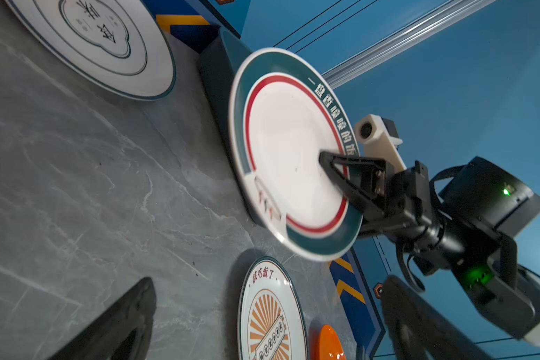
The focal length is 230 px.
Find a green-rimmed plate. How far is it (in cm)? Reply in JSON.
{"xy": [289, 121], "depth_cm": 21.7}
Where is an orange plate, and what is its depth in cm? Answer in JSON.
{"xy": [330, 355], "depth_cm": 44.3}
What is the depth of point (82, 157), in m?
0.195
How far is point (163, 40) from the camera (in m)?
0.334
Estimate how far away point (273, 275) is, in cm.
37.1
